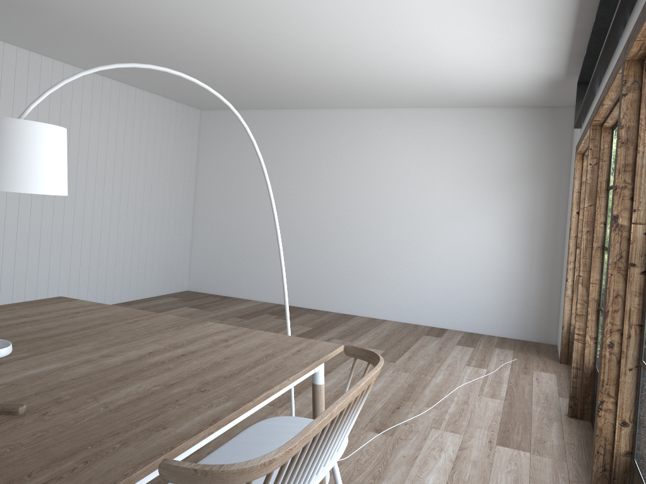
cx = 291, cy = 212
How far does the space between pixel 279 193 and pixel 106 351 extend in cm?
592

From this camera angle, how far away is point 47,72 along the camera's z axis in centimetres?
602

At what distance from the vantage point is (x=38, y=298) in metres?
6.12

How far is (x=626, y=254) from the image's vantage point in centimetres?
248

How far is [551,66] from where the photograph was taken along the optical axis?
198 inches

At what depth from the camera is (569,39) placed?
4.28m

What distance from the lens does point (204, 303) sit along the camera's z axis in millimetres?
7735

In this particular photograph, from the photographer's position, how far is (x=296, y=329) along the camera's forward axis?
646 centimetres

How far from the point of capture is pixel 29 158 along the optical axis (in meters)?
2.21

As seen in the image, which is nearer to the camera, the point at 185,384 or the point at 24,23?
the point at 185,384

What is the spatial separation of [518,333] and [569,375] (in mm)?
1490

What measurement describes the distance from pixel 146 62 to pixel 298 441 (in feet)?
17.3

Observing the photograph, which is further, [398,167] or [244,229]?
[244,229]

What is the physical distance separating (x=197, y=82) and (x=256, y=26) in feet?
6.63

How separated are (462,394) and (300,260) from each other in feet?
12.4

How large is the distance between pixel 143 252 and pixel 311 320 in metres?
2.53

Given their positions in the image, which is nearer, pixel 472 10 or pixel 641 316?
pixel 641 316

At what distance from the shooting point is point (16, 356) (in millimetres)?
2170

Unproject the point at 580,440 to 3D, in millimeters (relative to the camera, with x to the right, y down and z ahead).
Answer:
(1928, 1515, 3699)

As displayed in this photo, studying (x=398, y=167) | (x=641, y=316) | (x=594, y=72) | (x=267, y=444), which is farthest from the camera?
(x=398, y=167)

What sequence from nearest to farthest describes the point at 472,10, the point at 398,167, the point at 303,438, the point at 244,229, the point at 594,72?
the point at 303,438
the point at 594,72
the point at 472,10
the point at 398,167
the point at 244,229

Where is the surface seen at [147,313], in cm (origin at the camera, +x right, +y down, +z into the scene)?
(-81, 57, 315)

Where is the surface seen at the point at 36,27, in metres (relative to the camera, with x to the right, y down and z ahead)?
(-2.26, -1.64, 4.95)
